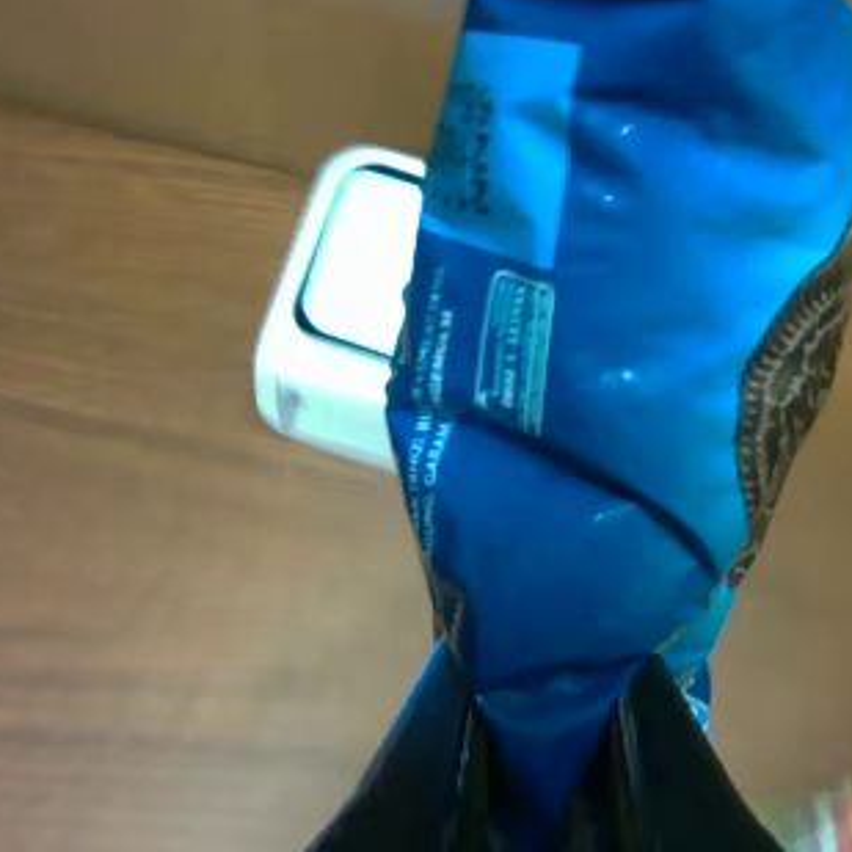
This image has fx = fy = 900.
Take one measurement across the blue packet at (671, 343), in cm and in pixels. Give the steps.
True size ≈ 4.1 cm
Endpoints: (407, 299), (834, 371)
Apparent size = √((834 - 407)² + (371 - 299)²) = 433 px
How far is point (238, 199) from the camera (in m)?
0.489
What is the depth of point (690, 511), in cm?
7.9
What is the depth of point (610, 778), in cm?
7.4
